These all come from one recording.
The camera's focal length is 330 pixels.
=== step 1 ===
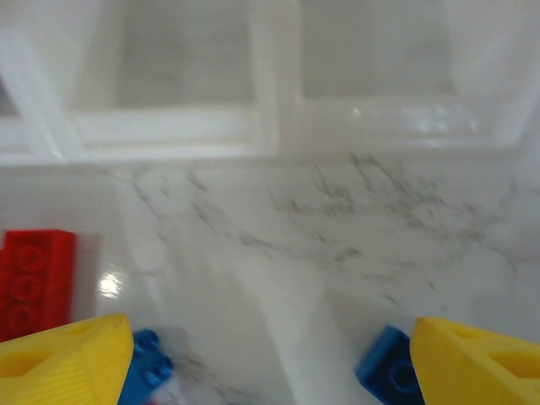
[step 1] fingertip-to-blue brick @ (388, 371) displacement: Right: 55 mm, down: 65 mm, forward: 40 mm
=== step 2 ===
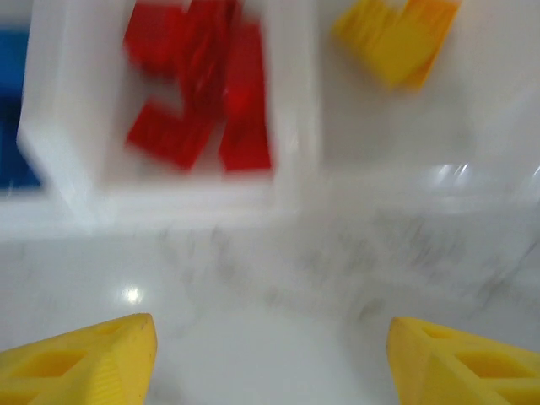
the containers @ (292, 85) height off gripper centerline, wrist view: Up: 59 mm
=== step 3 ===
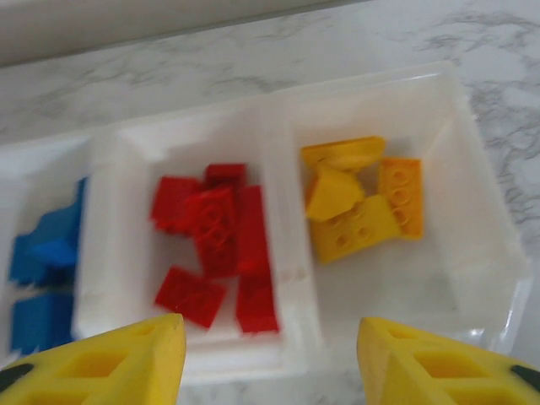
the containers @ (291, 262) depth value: 184 mm
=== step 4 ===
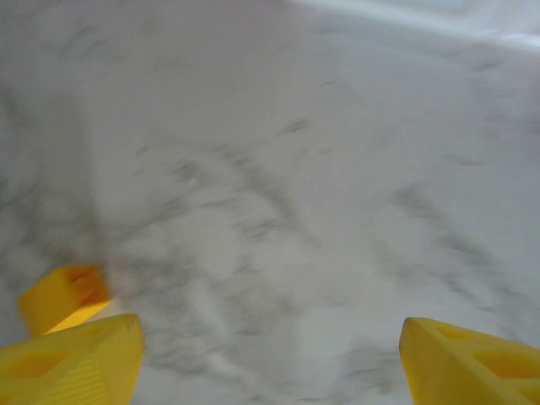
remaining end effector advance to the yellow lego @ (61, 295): 95 mm
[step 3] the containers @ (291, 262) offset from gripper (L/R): Right: 10 mm
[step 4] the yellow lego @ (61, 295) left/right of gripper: Left
